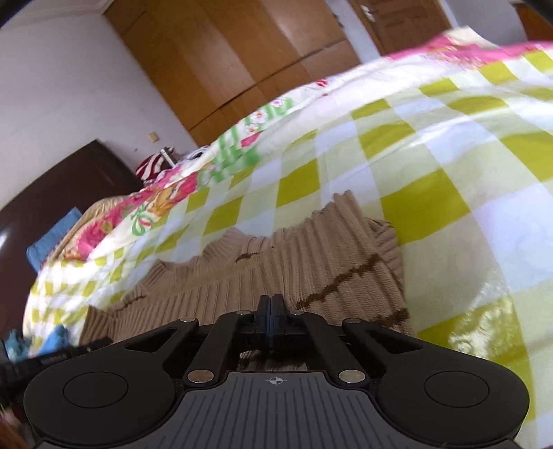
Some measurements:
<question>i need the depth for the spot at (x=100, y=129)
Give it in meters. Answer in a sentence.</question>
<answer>Along the camera's viewing axis, the spot at (x=100, y=129) is 1.387 meters out.</answer>
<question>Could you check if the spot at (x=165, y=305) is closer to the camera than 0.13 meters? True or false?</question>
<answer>false</answer>
